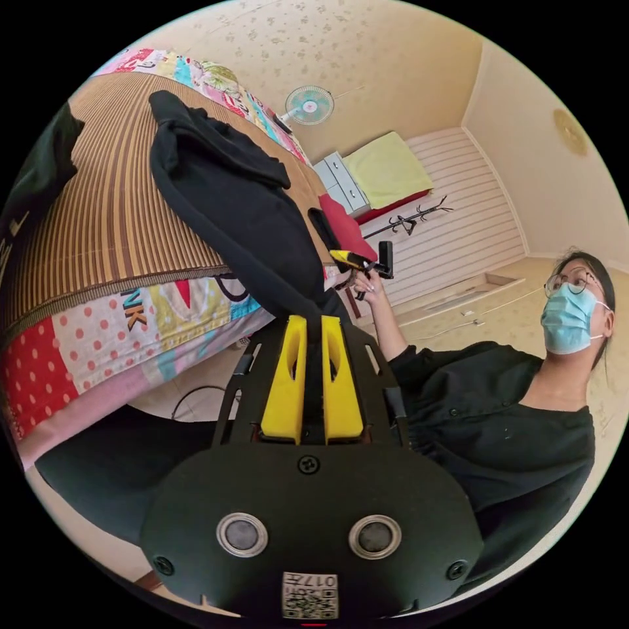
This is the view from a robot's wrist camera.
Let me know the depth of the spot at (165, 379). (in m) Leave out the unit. 0.27
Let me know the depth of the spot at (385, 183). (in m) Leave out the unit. 2.40
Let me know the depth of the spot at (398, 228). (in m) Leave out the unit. 2.87
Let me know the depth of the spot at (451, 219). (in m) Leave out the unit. 2.49
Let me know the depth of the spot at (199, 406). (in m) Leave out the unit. 0.95
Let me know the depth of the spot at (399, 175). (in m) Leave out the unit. 2.27
